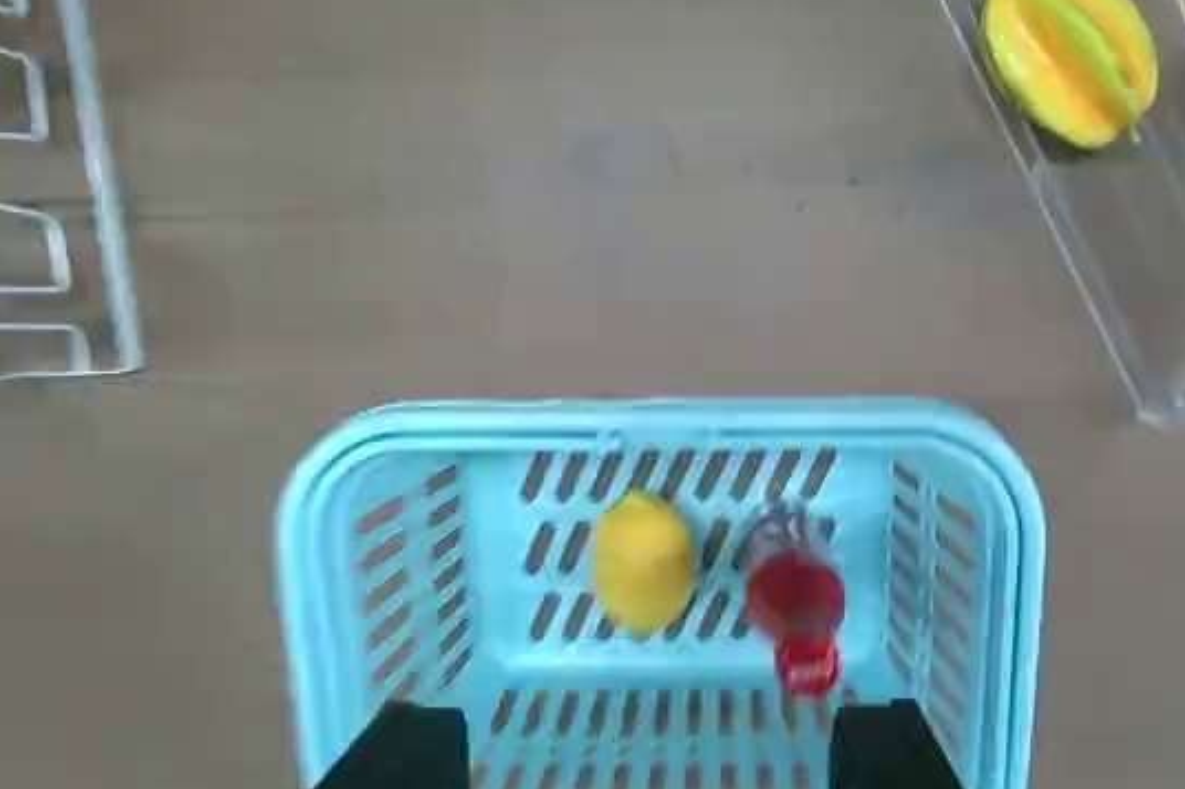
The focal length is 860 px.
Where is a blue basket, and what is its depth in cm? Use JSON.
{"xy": [651, 774], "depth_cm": 46.3}
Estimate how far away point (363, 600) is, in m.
0.39
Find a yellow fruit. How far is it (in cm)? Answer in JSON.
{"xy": [1068, 43], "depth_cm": 42.6}
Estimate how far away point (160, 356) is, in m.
0.52
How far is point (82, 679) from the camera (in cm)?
56.2
